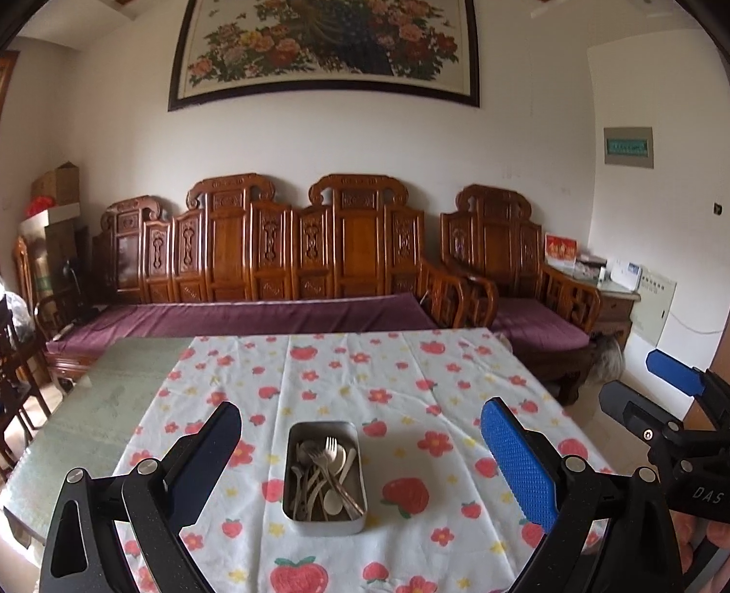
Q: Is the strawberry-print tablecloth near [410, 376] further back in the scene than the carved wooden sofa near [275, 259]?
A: no
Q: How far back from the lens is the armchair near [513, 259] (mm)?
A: 1628 mm
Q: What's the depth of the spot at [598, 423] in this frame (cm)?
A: 119.3 cm
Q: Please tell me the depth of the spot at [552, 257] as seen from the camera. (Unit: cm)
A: 165.2 cm
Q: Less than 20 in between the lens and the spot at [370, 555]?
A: yes
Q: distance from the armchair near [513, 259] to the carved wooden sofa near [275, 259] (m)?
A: 1.356 m
